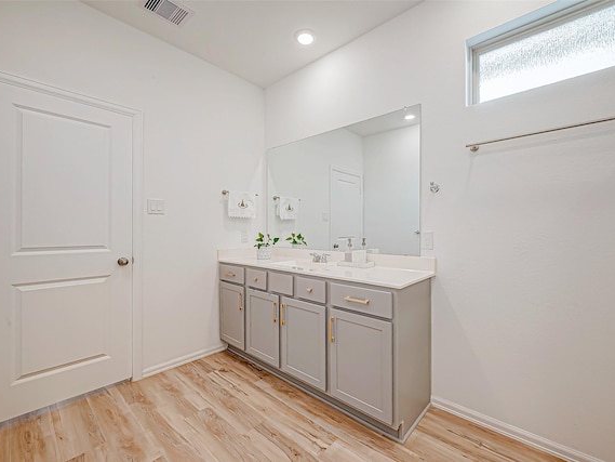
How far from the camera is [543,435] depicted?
4.87 ft

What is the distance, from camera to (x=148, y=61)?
232cm

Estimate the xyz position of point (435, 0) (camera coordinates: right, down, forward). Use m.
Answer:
(0.81, -1.47, 1.86)

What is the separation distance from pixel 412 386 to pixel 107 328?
2.06m

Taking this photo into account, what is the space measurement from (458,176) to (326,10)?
1.44 m

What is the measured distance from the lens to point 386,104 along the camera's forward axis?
211 cm

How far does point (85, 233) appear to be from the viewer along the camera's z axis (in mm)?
2005

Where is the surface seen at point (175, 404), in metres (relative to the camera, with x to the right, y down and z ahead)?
(-0.85, 1.12, 1.93)

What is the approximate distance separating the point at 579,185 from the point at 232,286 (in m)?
2.39

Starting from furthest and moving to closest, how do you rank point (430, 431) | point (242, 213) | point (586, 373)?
point (242, 213)
point (430, 431)
point (586, 373)

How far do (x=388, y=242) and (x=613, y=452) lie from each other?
147 centimetres

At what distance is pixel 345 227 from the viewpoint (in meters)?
2.42

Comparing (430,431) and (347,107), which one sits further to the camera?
(347,107)

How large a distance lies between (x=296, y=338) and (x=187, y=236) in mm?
1272

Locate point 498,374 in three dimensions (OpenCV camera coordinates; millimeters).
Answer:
(1073, 805, 1627)

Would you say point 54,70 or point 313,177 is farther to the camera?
point 313,177

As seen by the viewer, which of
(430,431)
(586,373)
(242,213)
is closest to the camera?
(586,373)

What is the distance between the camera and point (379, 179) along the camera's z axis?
2.21m

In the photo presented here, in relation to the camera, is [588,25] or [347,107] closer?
[588,25]

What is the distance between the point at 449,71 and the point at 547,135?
69cm

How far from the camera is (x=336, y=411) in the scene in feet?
6.00

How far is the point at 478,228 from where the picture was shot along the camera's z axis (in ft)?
5.58

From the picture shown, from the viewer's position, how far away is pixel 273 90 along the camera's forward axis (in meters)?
3.02
